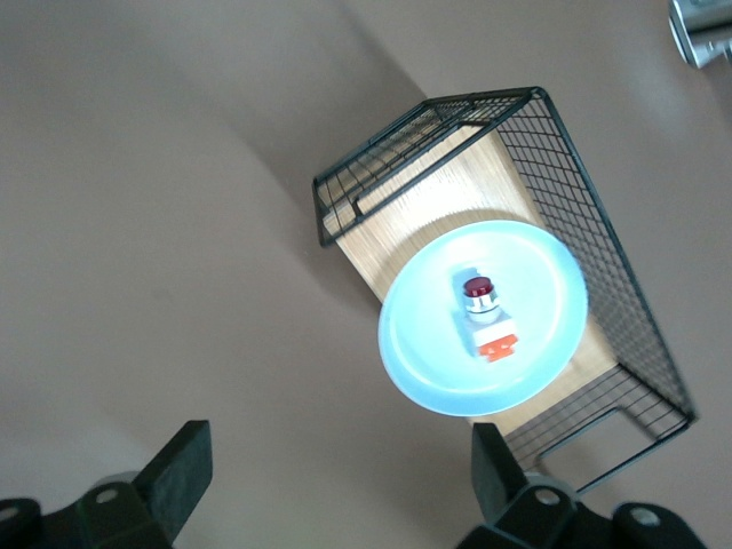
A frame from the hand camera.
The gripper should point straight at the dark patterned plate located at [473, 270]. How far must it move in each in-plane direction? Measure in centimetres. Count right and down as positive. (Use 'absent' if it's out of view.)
absent

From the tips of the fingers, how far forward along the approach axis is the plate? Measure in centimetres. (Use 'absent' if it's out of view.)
23.1

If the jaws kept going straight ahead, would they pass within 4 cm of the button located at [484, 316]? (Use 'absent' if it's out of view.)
no

